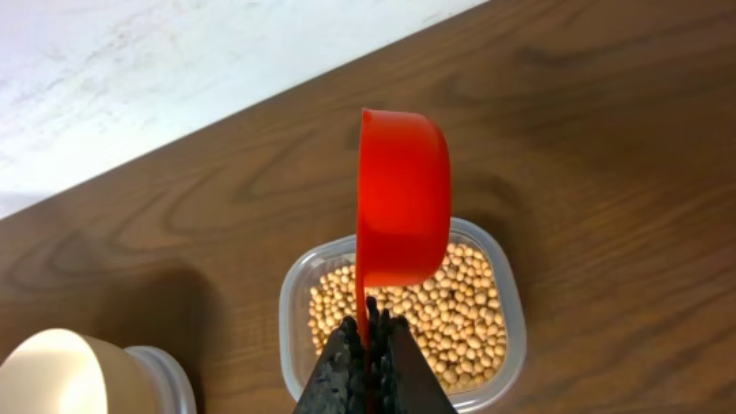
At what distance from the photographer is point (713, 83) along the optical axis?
31.5 centimetres

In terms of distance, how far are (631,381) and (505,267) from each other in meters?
0.112

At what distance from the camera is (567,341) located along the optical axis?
30.1 centimetres

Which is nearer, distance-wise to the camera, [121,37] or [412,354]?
[412,354]

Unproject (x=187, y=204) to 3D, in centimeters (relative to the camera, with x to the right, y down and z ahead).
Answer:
(-20.4, -0.2, 49.2)

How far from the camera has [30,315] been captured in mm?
545

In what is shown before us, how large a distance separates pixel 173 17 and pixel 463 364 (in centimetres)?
36.4

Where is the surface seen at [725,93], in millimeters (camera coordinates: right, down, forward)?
(250, -79, 310)

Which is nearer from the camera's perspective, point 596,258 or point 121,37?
point 596,258

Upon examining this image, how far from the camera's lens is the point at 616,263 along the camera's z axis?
0.996ft

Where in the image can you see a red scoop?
[402,198]

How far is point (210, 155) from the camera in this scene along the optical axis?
0.502 metres

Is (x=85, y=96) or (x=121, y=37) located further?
(x=85, y=96)

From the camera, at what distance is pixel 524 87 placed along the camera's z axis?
0.373 metres

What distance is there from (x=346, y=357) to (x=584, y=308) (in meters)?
0.270

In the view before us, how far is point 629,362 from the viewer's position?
11.16 inches

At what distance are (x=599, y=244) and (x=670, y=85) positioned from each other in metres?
0.132

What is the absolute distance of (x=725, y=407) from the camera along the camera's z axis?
25.9 cm
